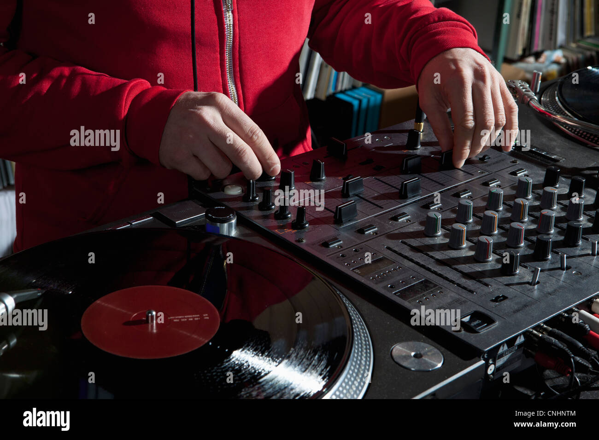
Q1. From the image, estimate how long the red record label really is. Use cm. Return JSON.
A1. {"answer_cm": 10.0}

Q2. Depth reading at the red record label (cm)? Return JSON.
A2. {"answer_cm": 69.3}

